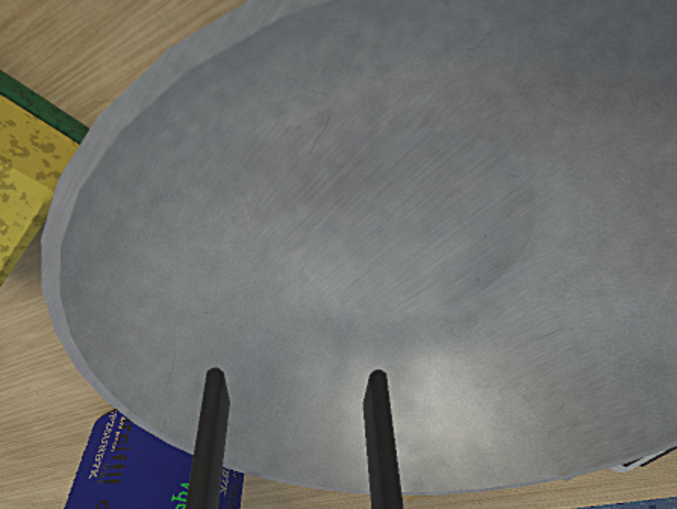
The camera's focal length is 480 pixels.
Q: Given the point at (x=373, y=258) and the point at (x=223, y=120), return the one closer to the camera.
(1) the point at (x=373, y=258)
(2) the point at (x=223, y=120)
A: 2
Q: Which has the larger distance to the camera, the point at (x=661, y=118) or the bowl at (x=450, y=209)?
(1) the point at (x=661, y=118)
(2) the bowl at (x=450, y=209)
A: 2
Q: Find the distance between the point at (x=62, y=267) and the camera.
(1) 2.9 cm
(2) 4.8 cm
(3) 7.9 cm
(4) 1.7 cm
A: 3
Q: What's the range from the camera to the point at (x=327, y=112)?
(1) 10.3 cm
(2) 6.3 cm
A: 1
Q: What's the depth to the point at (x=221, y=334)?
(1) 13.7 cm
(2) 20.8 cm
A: 1
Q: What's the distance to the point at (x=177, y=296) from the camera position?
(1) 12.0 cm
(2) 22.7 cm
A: 1
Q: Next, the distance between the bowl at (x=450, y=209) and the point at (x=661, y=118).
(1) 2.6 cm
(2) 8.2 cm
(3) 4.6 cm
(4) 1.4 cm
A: 3
